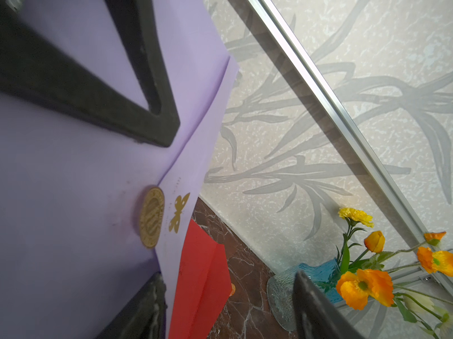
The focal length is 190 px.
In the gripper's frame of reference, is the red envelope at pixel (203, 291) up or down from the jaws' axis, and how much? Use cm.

down: 28.0

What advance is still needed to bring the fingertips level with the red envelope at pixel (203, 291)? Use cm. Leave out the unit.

17.5

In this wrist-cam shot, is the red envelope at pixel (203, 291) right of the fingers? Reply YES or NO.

NO.

